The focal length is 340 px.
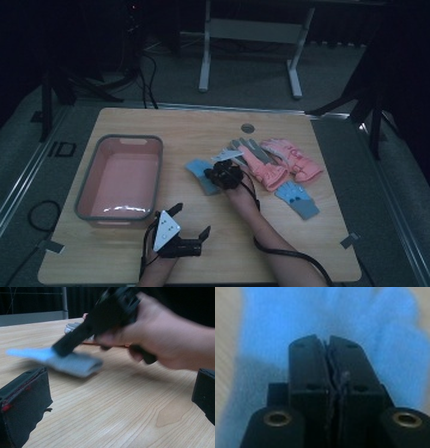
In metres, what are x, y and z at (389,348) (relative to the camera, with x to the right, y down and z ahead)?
(0.022, -0.006, 0.114)

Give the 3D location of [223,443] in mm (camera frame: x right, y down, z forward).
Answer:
(-35, 27, 118)

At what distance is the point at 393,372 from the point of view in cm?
11.7

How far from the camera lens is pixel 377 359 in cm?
11.6

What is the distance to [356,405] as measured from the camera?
0.075 metres

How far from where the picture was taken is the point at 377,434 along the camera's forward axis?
73 mm

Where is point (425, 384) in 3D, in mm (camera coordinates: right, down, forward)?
(39, 6, 136)

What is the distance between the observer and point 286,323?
0.104 m

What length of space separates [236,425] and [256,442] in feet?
0.192

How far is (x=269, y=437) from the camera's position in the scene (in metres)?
0.065

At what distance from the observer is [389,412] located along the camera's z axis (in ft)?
0.246

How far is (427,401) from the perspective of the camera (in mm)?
131

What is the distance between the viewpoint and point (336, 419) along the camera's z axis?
7.9cm

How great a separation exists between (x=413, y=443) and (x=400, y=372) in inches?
2.09
